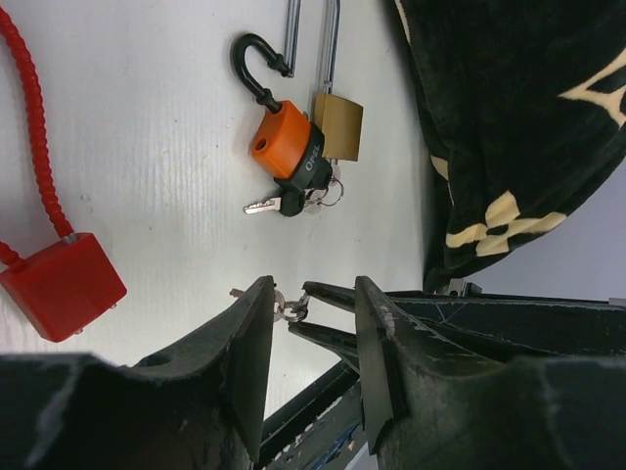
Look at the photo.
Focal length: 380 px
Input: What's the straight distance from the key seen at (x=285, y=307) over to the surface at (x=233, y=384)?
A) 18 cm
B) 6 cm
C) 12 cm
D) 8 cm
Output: D)
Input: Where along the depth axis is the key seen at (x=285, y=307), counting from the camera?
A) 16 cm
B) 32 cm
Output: A)
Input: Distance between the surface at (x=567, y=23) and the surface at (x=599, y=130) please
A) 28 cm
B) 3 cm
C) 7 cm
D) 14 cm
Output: D)
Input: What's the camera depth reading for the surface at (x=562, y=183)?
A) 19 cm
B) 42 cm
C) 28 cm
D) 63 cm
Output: B)
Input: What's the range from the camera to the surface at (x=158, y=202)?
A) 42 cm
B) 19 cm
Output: B)
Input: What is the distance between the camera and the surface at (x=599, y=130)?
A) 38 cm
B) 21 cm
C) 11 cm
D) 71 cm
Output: A)
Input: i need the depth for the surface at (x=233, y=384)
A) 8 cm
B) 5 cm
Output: A)
